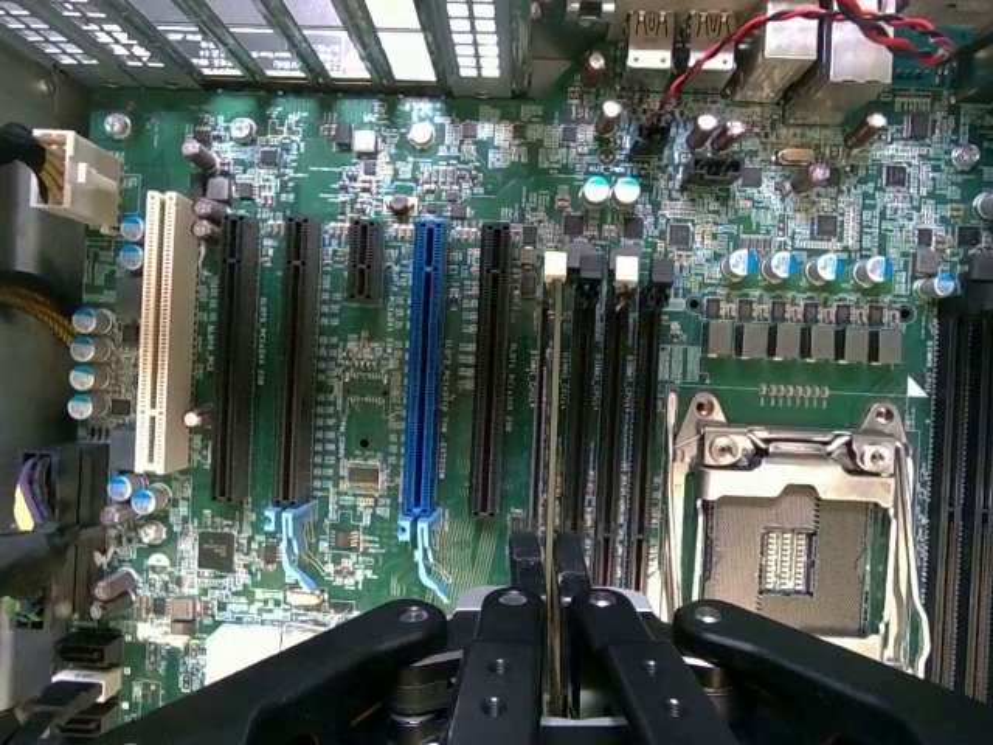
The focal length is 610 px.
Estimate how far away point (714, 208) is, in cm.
19.1
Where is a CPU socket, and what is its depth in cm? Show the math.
Position in the image: (784, 536)
Endpoints: (666, 524), (912, 537)
Span in pixels = √((912 − 666)² + (537 − 524)²) = 246 px
Physical span ≈ 7.6 cm
Depth = focal length × physical span / span in pixels = 610 × 7.6 / 246 = 18.8 cm
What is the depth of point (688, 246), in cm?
19.1
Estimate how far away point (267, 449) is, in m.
0.20
